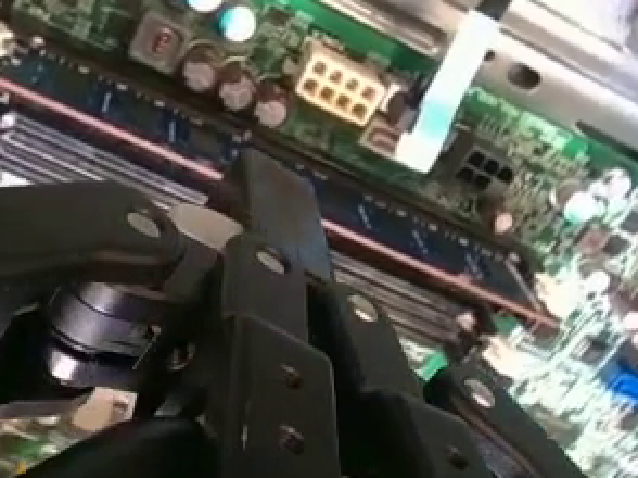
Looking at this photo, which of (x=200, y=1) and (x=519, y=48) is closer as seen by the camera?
(x=200, y=1)

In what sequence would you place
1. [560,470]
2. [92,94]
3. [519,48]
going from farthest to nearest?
[519,48]
[92,94]
[560,470]

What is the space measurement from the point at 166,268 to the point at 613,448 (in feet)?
0.669

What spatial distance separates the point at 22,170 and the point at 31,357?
0.316 ft

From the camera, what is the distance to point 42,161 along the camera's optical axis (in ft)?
0.638

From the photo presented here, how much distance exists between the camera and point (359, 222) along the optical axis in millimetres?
190

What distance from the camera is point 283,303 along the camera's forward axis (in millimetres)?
110

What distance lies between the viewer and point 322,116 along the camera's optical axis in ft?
0.662

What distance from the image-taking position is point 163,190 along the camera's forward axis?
0.606 ft

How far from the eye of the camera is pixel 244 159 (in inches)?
6.07

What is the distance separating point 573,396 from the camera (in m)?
0.257

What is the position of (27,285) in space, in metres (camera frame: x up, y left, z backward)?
(-0.005, 0.031, -0.090)

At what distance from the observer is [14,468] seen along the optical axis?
0.244m

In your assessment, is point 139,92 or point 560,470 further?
point 139,92

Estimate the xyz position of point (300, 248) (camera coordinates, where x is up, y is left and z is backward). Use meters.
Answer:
(-0.001, 0.003, -0.136)

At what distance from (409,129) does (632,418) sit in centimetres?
12.9

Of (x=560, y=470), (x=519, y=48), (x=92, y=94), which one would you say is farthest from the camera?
(x=519, y=48)

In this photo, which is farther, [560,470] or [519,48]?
[519,48]

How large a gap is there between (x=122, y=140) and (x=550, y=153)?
0.353 feet

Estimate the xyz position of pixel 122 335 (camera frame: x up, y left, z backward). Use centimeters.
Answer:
(-1.2, 2.4, -10.4)

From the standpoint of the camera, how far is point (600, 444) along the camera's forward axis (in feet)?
0.878

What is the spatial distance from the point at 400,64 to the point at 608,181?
0.205 feet

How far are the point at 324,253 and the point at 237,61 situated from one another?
73 millimetres
